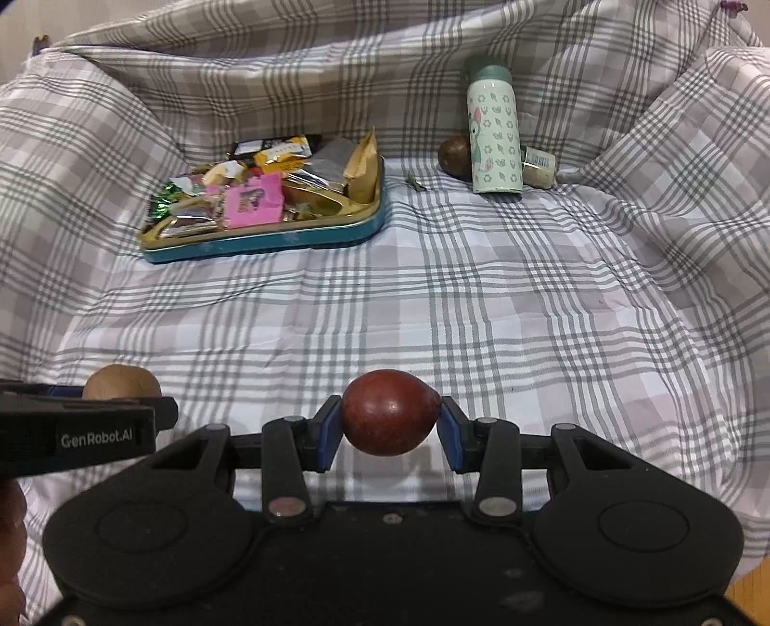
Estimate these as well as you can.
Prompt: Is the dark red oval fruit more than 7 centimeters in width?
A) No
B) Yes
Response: A) No

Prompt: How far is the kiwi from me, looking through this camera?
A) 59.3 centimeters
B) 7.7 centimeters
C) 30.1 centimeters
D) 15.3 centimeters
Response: D) 15.3 centimeters

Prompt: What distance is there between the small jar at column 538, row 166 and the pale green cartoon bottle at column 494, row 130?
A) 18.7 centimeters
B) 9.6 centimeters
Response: B) 9.6 centimeters

